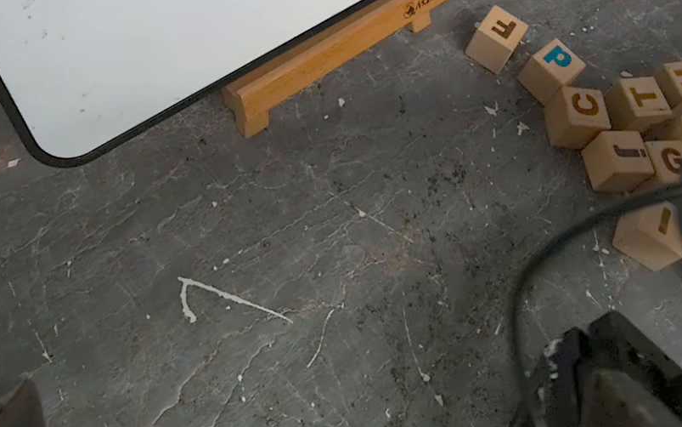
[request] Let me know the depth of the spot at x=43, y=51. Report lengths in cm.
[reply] roughly 25.8 centimeters
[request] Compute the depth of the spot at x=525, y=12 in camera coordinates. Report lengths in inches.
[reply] roughly 18.2 inches
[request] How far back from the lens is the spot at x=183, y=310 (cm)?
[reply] roughly 33.6 centimeters
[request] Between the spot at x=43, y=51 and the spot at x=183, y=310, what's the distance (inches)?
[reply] roughly 6.0 inches
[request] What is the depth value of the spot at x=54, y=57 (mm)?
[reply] roughly 263 millimeters
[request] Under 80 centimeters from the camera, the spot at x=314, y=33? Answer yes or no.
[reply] yes
